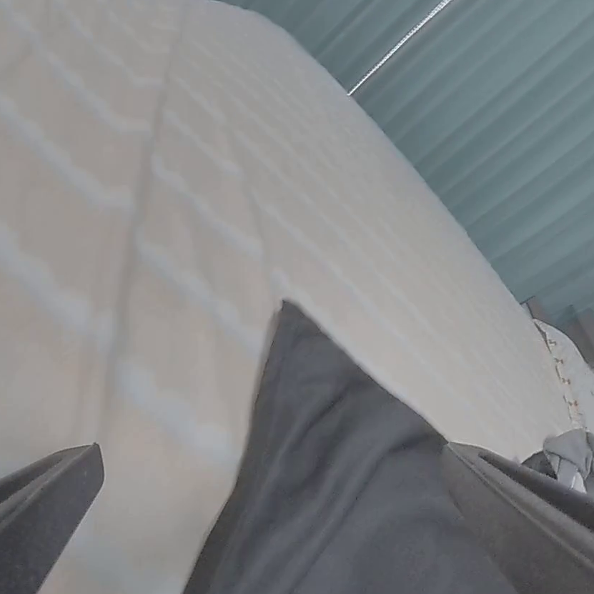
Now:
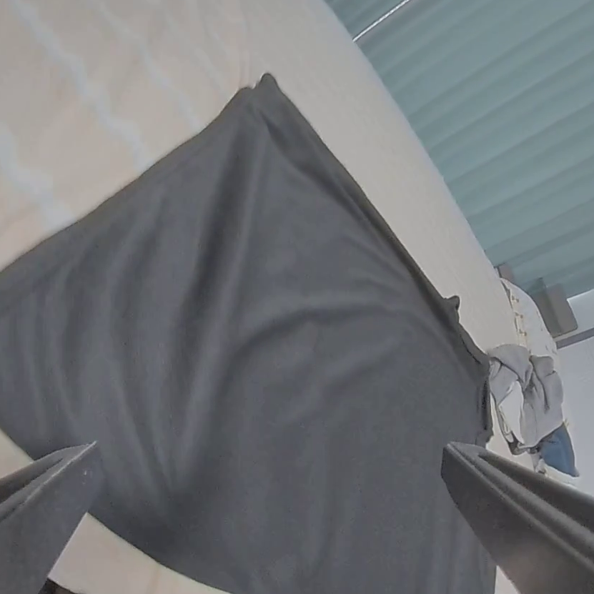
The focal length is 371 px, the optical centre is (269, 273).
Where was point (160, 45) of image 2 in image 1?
[146, 297]
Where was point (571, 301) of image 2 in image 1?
out of view
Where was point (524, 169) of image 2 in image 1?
[546, 200]
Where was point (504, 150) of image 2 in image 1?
[524, 184]
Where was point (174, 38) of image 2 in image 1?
[164, 264]
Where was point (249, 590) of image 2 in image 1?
out of view
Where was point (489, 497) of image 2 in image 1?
on the gripper
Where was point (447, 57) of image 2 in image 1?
[455, 94]
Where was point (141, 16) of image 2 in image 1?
[108, 249]
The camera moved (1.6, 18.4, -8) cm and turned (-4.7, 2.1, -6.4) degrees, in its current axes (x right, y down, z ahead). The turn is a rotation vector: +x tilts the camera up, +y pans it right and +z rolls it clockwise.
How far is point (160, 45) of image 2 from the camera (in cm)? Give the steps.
In image 1: (146, 297)
Lens distortion: too large to triangulate
Depth by eye ≈ 28.1 cm
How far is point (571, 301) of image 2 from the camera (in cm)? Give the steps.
In image 1: out of view, so can't triangulate
Depth by eye ≈ 175.1 cm
